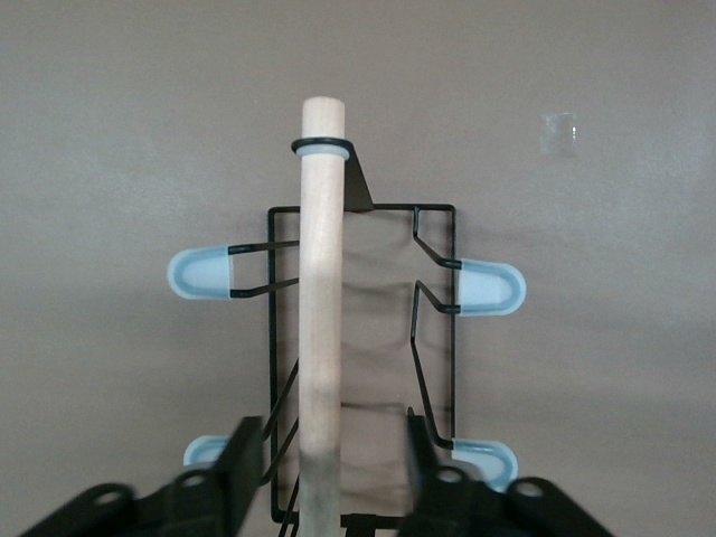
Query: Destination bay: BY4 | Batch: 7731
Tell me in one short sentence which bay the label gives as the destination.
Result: The destination bay is BY4.
Query: How much more depth does pixel (242, 346) have than pixel (312, 270)? Report lengths in millimetres. Answer in JSON.
Result: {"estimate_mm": 184}
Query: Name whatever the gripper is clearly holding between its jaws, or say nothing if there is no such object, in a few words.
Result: Nothing
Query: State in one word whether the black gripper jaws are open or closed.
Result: Open
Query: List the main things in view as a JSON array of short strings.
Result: ["wooden rod", "black wire rack", "light blue tips", "black gripper jaws", "small clear plastic piece"]
Query: What is the depth value of pixel (615, 58)? Report lengths in millimetres. Answer in JSON.
Result: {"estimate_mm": 291}
Query: the depth at the rod seen at (319, 313)? Report lengths in millimetres. Answer in JSON.
Result: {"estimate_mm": 135}
